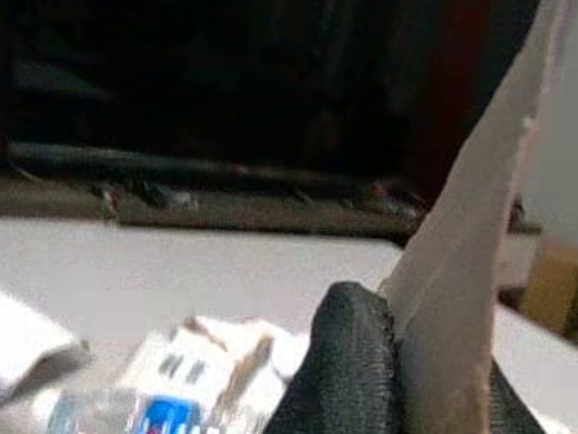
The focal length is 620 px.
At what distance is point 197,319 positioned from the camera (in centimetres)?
42.9

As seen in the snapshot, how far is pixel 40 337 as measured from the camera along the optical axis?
434mm

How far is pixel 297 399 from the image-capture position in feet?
0.223

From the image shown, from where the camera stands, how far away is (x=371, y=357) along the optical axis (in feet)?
0.237

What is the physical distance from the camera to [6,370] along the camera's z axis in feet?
1.313
